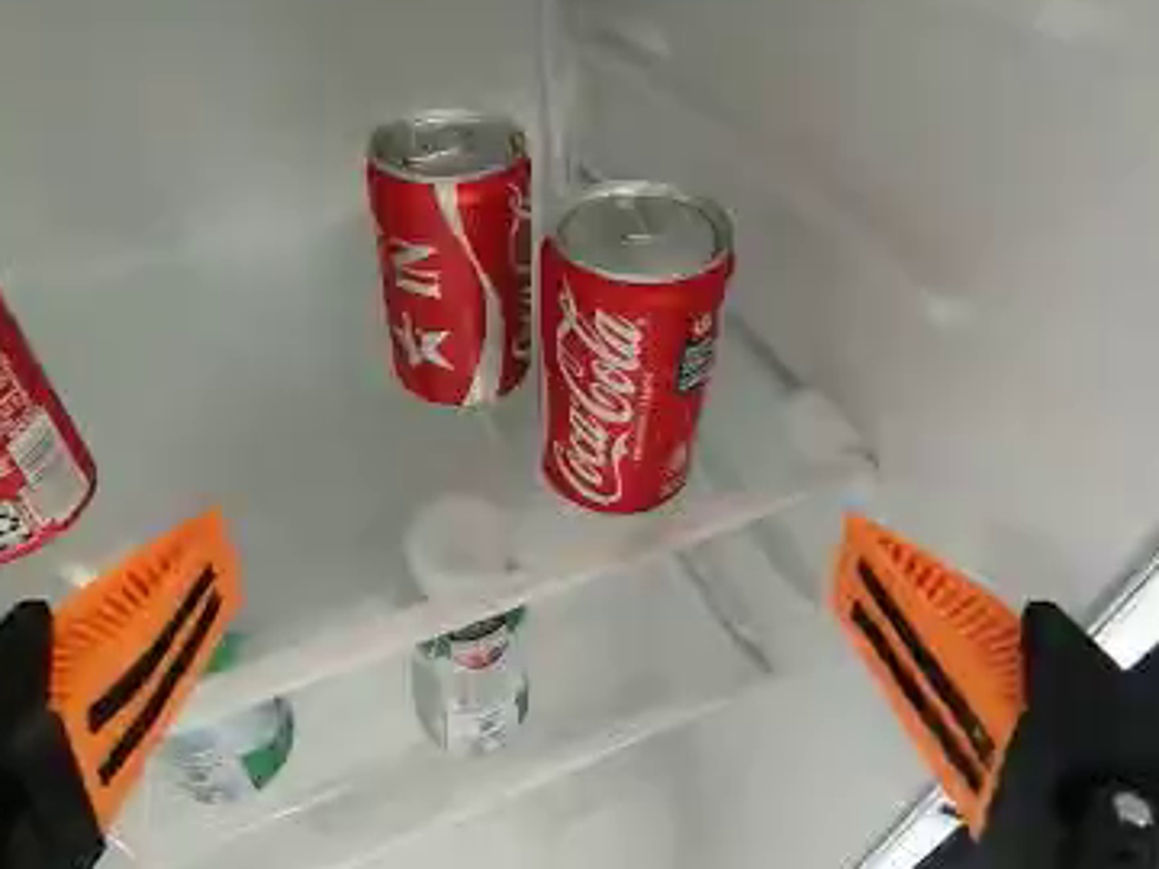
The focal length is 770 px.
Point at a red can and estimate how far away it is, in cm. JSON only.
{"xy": [452, 175], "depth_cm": 24.9}
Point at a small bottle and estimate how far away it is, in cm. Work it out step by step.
Location: (474, 667)
Edges: (413, 686), (525, 680)
Apparent size = √((525 − 413)² + (686 − 680)²) = 112 px
Physical size ≈ 5.1 cm
Distance from the camera = focal length × physical size / apparent size = 770 × 5.1 / 112 = 35.1 cm
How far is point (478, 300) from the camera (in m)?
0.277
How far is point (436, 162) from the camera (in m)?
0.255
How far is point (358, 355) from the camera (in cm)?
42.9
